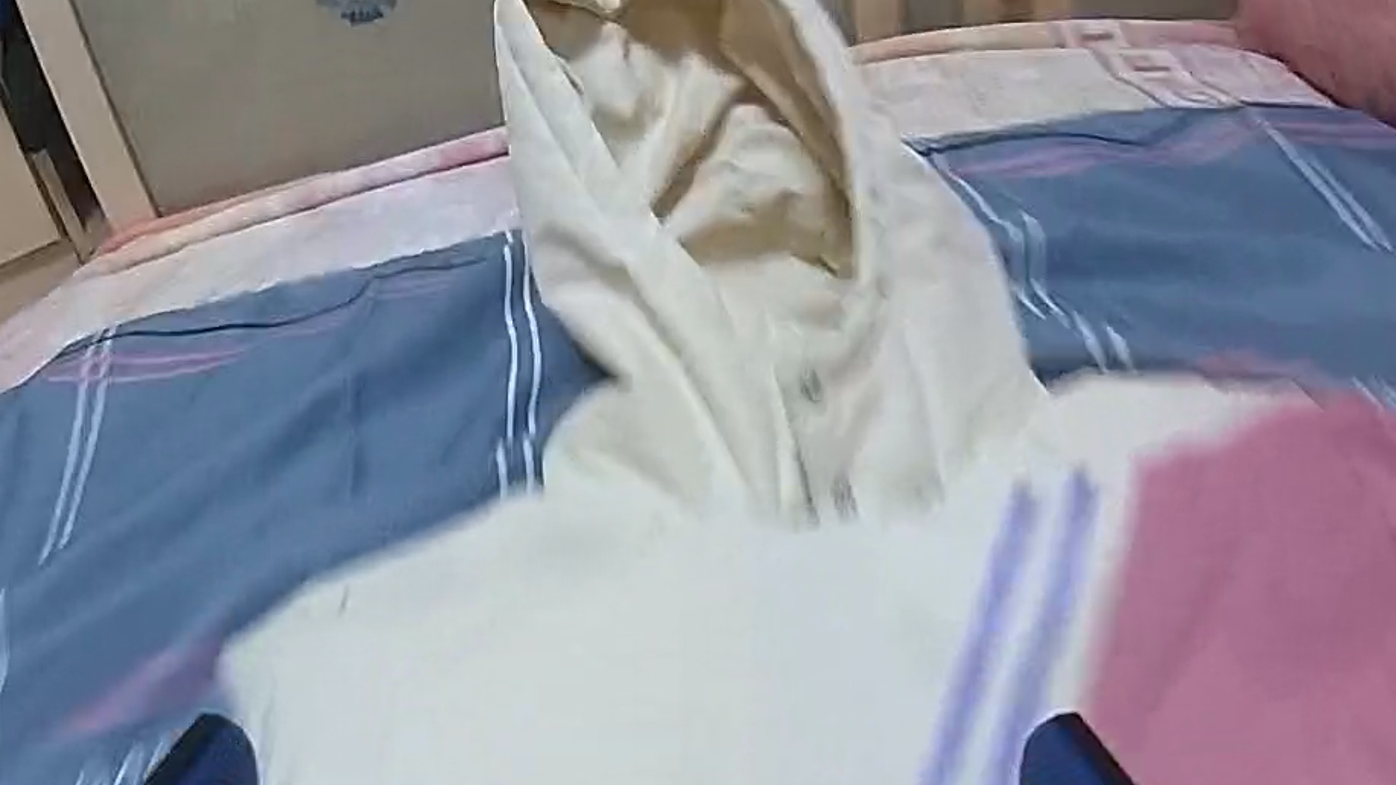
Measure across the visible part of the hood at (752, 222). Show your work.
Actual span ≈ 19.4 cm
Edges: (527, 253), (953, 195)
Span in the image = √((953 - 527)² + (253 - 195)²) = 430 px
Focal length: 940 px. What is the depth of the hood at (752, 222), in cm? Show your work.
Distance from the camera = focal length · actual span / span in the image = 940 · 19.4 / 430 = 42.4 cm
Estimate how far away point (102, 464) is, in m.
0.499
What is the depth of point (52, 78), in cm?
70.4
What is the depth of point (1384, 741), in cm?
21.3
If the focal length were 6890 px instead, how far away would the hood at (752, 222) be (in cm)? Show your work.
Distance from the camera = focal length · actual span / span in the image = 6890 · 19.4 / 430 = 310.9 cm
